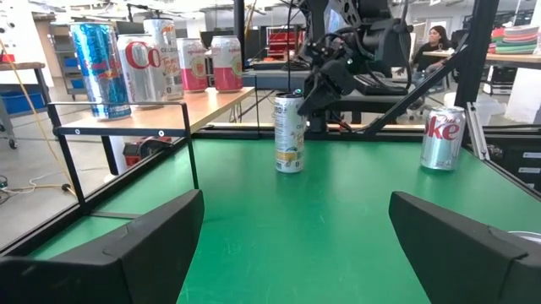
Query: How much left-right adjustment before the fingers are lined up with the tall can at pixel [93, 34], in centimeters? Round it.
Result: 25 centimeters left.
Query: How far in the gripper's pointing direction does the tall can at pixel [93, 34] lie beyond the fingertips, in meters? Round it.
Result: 0.30 meters.
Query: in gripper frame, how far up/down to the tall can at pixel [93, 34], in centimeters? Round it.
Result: 8 centimeters up.
